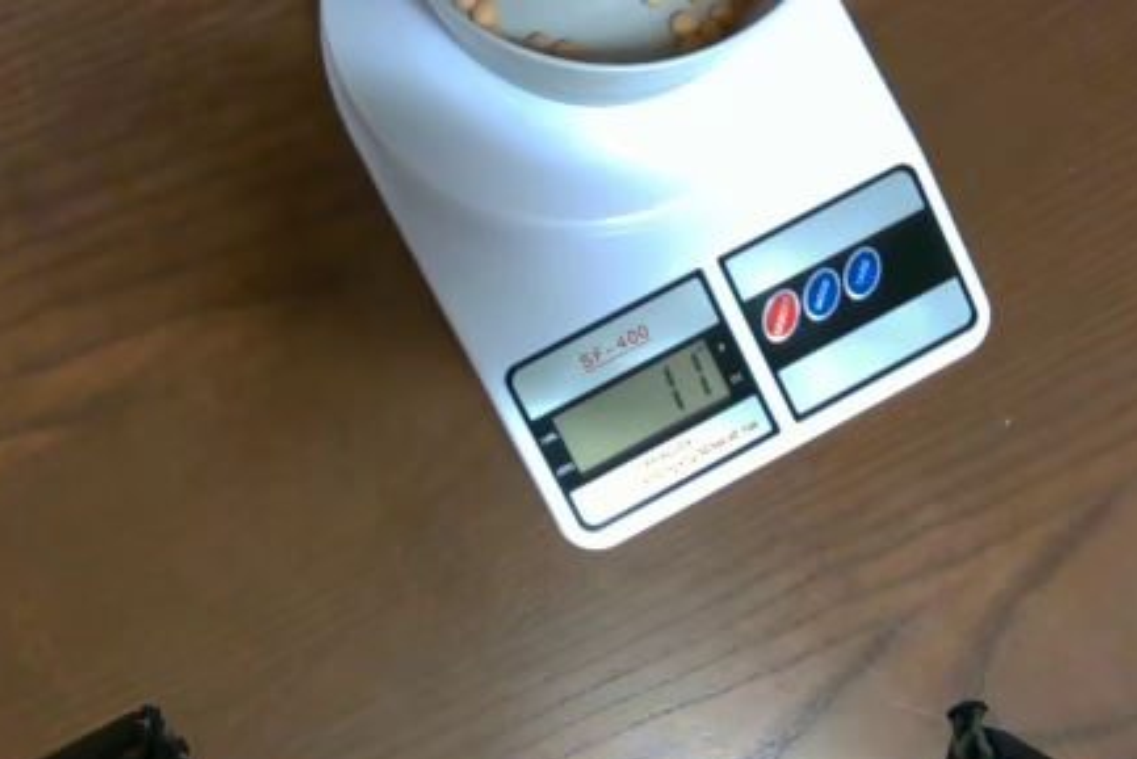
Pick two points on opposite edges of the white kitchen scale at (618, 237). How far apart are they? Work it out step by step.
True size ≈ 15.1 cm
Edge pixels: (435, 292), (869, 58)
Size in the image = √((869 − 435)² + (292 − 58)²) = 493 px
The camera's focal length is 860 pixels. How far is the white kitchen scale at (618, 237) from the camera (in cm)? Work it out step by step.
Distance = focal length × true size / size in the image = 860 × 15.1 / 493 = 26.3 cm
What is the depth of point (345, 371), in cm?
27.1
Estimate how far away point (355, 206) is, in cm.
27.3
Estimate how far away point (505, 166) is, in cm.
24.1
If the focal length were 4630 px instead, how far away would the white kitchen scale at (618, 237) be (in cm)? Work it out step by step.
Distance = focal length × true size / size in the image = 4630 × 15.1 / 493 = 141.8 cm
